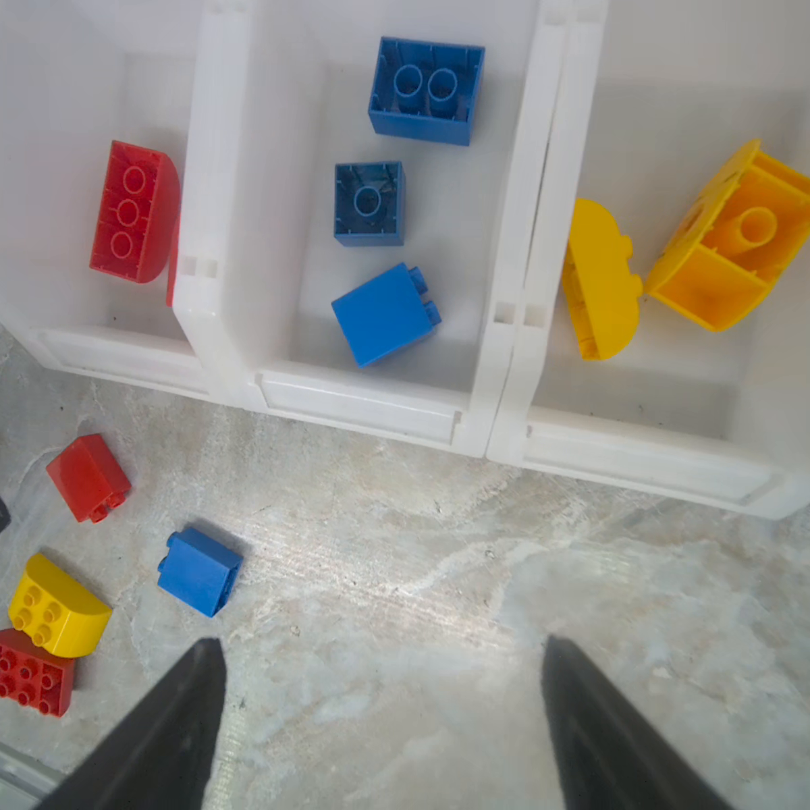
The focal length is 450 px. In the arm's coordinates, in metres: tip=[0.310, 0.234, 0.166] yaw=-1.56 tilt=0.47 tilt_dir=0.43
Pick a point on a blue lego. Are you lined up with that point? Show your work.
Blue lego: pixel (428, 74)
Where the gripper would land: (437, 492)
Gap right in the image: about -0.003 m
Gap up in the image: about 0.188 m
Image right, in the arm's axes = (cos(yaw), sin(yaw)) = (cos(-1.56), sin(-1.56)) = (0.011, -1.000)
Image up, in the arm's axes = (-sin(yaw), cos(yaw)) = (1.000, 0.011)
Move = gap right * image right + gap up * image up = -0.003 * (0.011, -1.000) + 0.188 * (1.000, 0.011) = (0.188, 0.005) m
New position = tip + move = (0.310, 0.234) + (0.188, 0.005) = (0.498, 0.239) m
Distance to move = sqrt(0.188^2 + 0.005^2) = 0.188 m
Lined up (within 0.02 m)? 0.188 >= 0.02, so no
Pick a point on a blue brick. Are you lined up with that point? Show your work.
Blue brick: pixel (198, 566)
Where the gripper would land: (437, 492)
Gap right in the image: about -0.133 m
Gap up in the image: about -0.043 m
Image right, in the arm's axes = (cos(yaw), sin(yaw)) = (cos(-1.56), sin(-1.56)) = (0.011, -1.000)
Image up, in the arm's axes = (-sin(yaw), cos(yaw)) = (1.000, 0.011)
Move = gap right * image right + gap up * image up = -0.133 * (0.011, -1.000) + (-0.043) * (1.000, 0.011) = (-0.044, 0.133) m
New position = tip + move = (0.310, 0.234) + (-0.044, 0.133) = (0.266, 0.367) m
Distance to move = sqrt((-0.044)^2 + 0.133^2) = 0.140 m
Lined up (within 0.02 m)? 0.140 >= 0.02, so no
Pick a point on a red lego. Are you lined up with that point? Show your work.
Red lego: pixel (23, 670)
Where the gripper would land: (437, 492)
Gap right in the image: about -0.255 m
Gap up in the image: about -0.113 m
Image right, in the arm's axes = (cos(yaw), sin(yaw)) = (cos(-1.56), sin(-1.56)) = (0.011, -1.000)
Image up, in the arm's axes = (-sin(yaw), cos(yaw)) = (1.000, 0.011)
Move = gap right * image right + gap up * image up = -0.255 * (0.011, -1.000) + (-0.113) * (1.000, 0.011) = (-0.116, 0.254) m
New position = tip + move = (0.310, 0.234) + (-0.116, 0.254) = (0.194, 0.488) m
Distance to move = sqrt((-0.116)^2 + 0.254^2) = 0.279 m
Lined up (within 0.02 m)? 0.279 >= 0.02, so no
